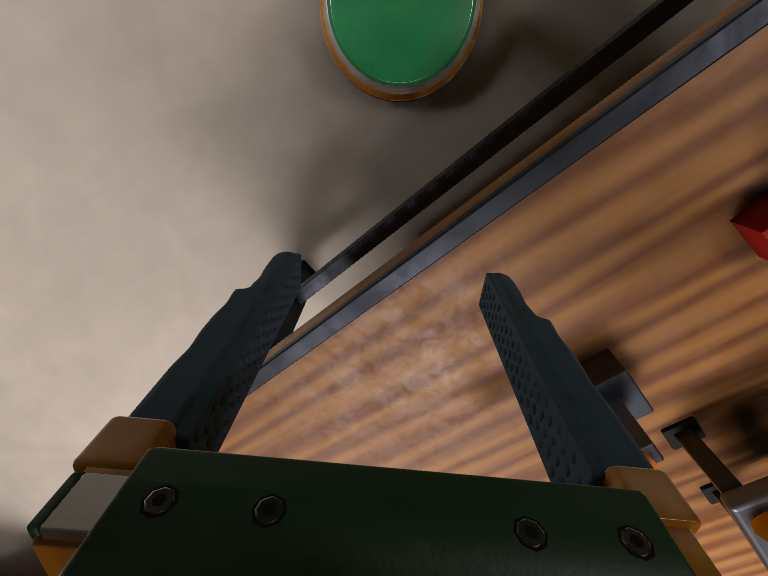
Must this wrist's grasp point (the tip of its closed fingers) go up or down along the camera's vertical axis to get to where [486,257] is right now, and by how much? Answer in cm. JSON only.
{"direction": "up", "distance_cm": 3.4}

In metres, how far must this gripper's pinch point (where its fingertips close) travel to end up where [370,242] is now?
0.956

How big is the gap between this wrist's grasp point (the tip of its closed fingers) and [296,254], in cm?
4.3

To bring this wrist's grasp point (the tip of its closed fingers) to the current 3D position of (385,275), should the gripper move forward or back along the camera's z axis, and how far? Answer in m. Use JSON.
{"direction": "forward", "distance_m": 0.295}

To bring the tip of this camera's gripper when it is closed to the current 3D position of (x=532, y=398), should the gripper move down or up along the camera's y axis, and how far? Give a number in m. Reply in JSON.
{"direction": "down", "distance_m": 0.035}

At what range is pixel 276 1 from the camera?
1046mm

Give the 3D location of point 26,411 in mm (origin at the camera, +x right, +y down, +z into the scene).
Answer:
(-1694, 585, 1780)

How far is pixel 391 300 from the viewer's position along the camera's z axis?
494 millimetres

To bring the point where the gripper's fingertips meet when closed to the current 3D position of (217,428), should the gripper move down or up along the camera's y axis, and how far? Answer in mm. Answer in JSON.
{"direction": "down", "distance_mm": 37}

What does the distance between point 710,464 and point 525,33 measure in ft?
3.640

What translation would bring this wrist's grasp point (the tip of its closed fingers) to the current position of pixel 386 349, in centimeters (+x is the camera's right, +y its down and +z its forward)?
(0.0, 9.0, 36.2)

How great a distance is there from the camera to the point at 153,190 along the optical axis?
1.292m

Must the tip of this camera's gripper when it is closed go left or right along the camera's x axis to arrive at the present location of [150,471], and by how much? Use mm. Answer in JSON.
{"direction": "left", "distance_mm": 38}

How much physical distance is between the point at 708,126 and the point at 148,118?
139.6 cm

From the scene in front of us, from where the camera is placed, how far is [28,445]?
1.885 metres

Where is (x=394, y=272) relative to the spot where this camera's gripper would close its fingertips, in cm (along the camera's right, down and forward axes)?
(0.9, -1.5, 29.2)

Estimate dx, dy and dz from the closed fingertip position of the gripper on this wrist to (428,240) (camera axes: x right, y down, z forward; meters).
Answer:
(0.050, -0.053, 0.282)

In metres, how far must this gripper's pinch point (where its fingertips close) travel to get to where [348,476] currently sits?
0.115

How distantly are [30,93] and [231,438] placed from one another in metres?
1.321

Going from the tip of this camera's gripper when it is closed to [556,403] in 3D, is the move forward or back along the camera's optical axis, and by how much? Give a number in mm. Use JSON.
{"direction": "back", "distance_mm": 74}
